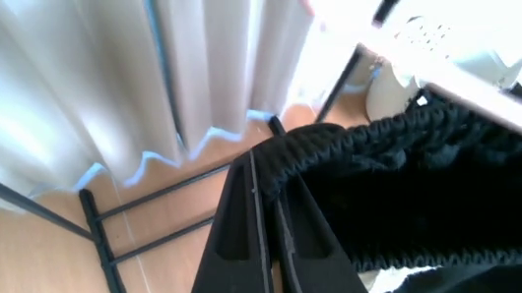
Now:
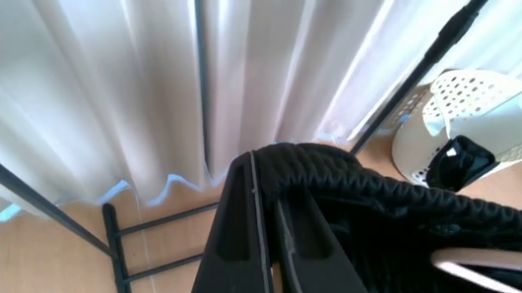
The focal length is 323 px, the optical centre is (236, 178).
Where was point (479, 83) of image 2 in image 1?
[447, 29]
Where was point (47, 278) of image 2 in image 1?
[32, 270]
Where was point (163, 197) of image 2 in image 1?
[140, 175]
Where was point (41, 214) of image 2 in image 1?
[17, 208]
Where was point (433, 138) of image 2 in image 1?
[404, 89]
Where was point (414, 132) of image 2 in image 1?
[386, 85]
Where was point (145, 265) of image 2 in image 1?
[130, 246]
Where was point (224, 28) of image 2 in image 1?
out of view
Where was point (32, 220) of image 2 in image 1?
[7, 216]
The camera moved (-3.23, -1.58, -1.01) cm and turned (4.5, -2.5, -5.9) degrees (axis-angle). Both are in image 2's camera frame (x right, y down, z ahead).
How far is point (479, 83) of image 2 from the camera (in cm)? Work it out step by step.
Match in image 1: (447, 29)
Lens distortion: small
Without the rotation = (447, 29) rotated by (-4.5, 2.5, 5.9) degrees = (474, 78)
Shift in x = 474 − 479 = -5 px, too small to triangulate
Estimated depth ≈ 120.4 cm
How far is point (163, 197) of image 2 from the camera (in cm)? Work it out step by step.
Match in image 1: (140, 175)
Lens distortion: small
Without the rotation = (140, 175) rotated by (-4.5, 2.5, 5.9) degrees = (155, 191)
Shift in x = 155 − 163 = -8 px, too small to triangulate
Estimated depth ≈ 126.6 cm
